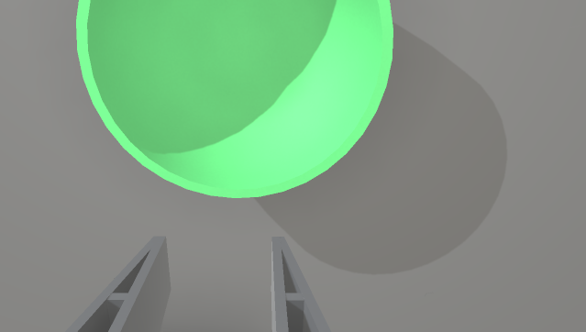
Q: Camera-to-bowl at <235, 60> range?
A: The image puts the bowl at <235, 60> at a depth of 14.6 cm.
Q: How far away from the viewer does the surface at <525, 97> sit?
A: In camera coordinates, the surface at <525, 97> has a depth of 16.0 cm.
Q: Is the surface at <463, 28> less than 30 cm out from the lens? (Y/N)
A: Y.
Q: i need the depth for the surface at <55, 48>
A: The distance between the lens and the surface at <55, 48> is 14.4 cm.
Q: What is the distance between the camera and the surface at <490, 172>?
A: From the lens, the surface at <490, 172> is about 17.0 cm away.
